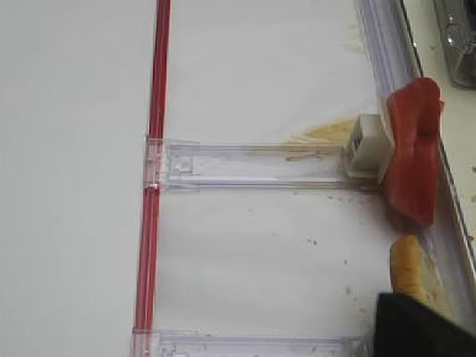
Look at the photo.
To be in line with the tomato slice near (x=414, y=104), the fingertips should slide 140 mm to the right.
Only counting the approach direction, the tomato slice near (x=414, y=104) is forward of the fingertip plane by 253 mm.
